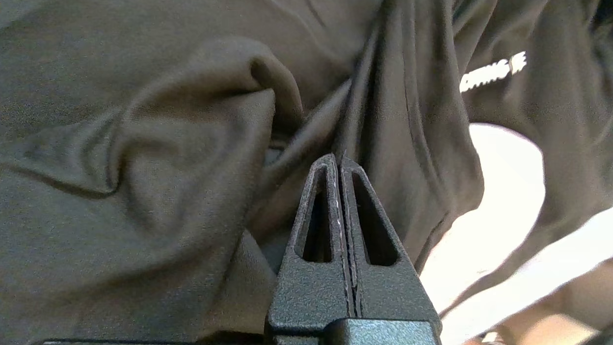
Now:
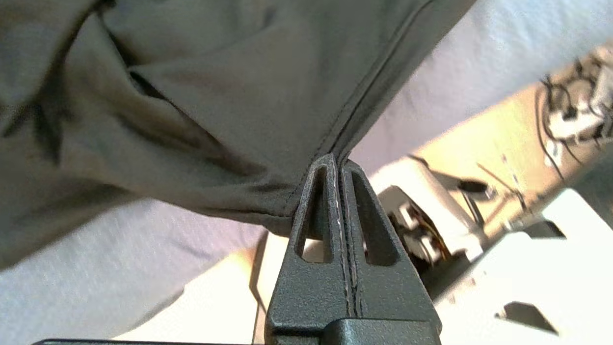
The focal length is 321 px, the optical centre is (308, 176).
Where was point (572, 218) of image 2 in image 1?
out of view
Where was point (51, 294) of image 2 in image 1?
out of view
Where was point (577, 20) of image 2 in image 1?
out of view
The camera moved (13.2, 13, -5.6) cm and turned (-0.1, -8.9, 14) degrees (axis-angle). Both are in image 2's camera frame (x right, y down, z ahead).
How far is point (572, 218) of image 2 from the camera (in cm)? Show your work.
Match in image 1: out of view, so can't triangulate
Depth: about 36.0 cm
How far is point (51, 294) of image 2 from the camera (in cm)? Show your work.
Match in image 1: out of view, so can't triangulate
Depth: about 22.4 cm
